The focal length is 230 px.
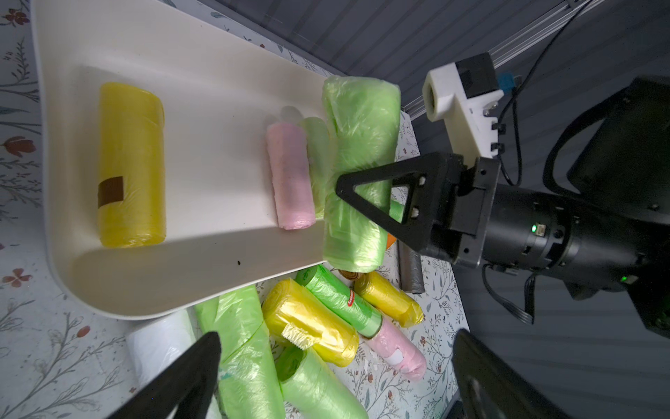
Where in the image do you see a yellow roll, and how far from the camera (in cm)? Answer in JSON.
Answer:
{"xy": [130, 163], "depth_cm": 19.1}

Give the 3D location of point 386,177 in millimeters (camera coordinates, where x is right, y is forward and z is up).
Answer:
(37, 167, 21)

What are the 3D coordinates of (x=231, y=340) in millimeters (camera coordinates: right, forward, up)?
(-95, 216, -113)

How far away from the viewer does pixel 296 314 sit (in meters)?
0.26

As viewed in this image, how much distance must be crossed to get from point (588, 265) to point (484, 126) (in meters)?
0.11

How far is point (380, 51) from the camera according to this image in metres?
0.55

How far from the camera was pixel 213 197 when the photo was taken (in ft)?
0.90

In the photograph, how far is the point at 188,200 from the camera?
255mm

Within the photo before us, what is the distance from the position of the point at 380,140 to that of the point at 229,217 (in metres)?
0.20

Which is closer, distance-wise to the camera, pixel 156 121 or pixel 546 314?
pixel 156 121

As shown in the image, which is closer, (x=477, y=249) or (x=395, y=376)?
(x=477, y=249)

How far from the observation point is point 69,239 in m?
0.18

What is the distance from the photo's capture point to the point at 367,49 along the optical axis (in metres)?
0.54

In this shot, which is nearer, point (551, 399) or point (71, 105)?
point (71, 105)

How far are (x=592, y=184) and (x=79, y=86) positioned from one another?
1.316 ft

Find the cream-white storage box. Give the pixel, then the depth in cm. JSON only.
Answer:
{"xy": [217, 91], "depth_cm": 30.8}

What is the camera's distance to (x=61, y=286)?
13.1cm

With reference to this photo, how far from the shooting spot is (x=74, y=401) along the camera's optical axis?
17.1cm

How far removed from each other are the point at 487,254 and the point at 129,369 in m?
0.29
